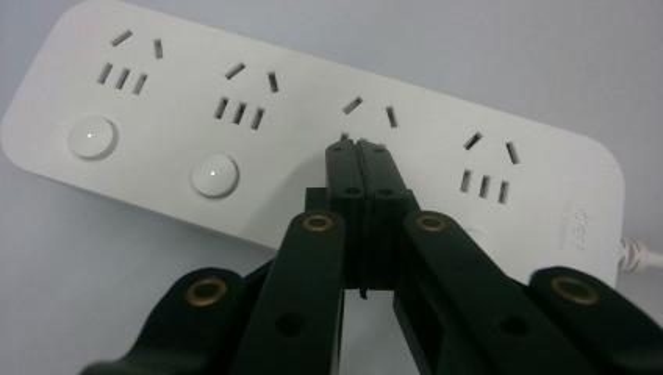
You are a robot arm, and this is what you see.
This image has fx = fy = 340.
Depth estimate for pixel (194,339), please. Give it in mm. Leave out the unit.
52
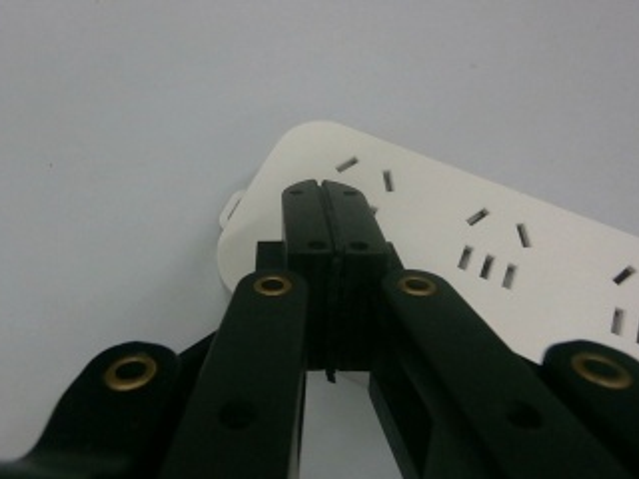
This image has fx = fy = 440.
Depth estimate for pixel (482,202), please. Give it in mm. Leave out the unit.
136
